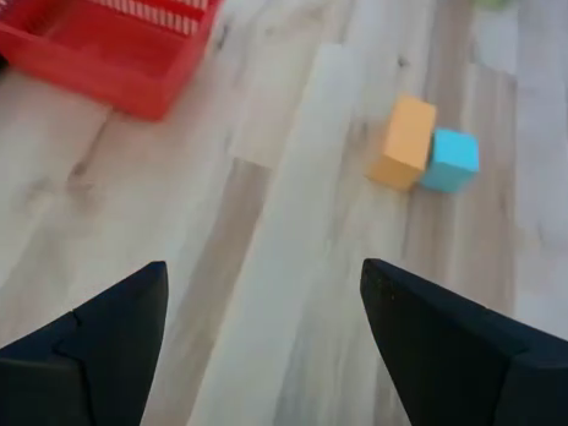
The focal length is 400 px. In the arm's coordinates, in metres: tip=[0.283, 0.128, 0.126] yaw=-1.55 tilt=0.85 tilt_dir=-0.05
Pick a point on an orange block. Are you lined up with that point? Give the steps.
Orange block: pixel (397, 169)
Where the gripper would land if lowered vertically: (229, 355)
Gap right in the image ~ 0.114 m
Gap up in the image ~ 0.117 m
Image right, in the arm's axes = (cos(yaw), sin(yaw)) = (cos(-1.55), sin(-1.55)) = (0.021, -1.000)
Image up, in the arm's axes = (-sin(yaw), cos(yaw)) = (1.000, 0.021)
Move = gap right * image right + gap up * image up = 0.114 * (0.021, -1.000) + 0.117 * (1.000, 0.021) = (0.119, -0.112) m
Target = tip + move = (0.283, 0.128) + (0.119, -0.112) = (0.402, 0.016) m
Length of the move = sqrt(0.119**2 + (-0.112)**2) = 0.163 m
Lined up (within 0.02 m)? 0.163 >= 0.02, so no
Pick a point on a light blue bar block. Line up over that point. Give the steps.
Light blue bar block: pixel (453, 162)
Where the gripper would land if lowered vertically: (229, 355)
Gap right in the image ~ 0.149 m
Gap up in the image ~ 0.118 m
Image right, in the arm's axes = (cos(yaw), sin(yaw)) = (cos(-1.55), sin(-1.55)) = (0.021, -1.000)
Image up, in the arm's axes = (-sin(yaw), cos(yaw)) = (1.000, 0.021)
Move = gap right * image right + gap up * image up = 0.149 * (0.021, -1.000) + 0.118 * (1.000, 0.021) = (0.121, -0.147) m
Target = tip + move = (0.283, 0.128) + (0.121, -0.147) = (0.404, -0.019) m
Length of the move = sqrt(0.121**2 + (-0.147)**2) = 0.190 m
Lined up already (within 0.02 m)? 0.190 >= 0.02, so no
